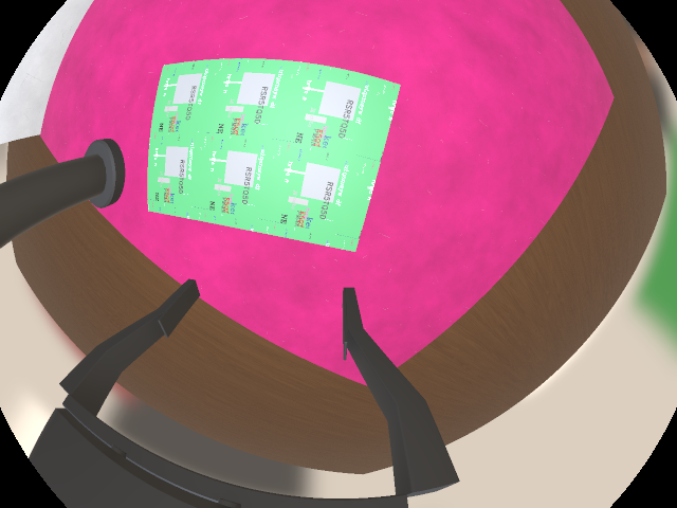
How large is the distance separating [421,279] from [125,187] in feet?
1.249

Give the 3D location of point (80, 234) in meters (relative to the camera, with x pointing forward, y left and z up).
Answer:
(1.081, 2.209, 0.168)

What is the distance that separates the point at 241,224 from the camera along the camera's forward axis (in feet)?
0.684

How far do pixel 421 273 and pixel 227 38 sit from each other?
32.6 centimetres

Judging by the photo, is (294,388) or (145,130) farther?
(294,388)

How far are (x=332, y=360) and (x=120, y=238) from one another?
177.0 cm

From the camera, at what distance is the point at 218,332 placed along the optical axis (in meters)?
1.463

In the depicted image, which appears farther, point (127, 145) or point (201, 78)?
point (127, 145)

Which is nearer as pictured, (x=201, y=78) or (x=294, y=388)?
(x=201, y=78)

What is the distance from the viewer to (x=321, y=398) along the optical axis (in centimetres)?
183.4

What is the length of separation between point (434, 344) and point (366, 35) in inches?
70.93

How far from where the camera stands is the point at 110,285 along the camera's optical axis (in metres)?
1.293

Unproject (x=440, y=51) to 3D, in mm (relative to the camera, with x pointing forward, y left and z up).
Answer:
(146, -98, 195)

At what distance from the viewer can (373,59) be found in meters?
0.155

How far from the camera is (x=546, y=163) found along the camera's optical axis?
189 millimetres

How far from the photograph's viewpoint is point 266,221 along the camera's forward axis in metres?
0.208

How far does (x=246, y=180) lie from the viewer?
0.625 ft
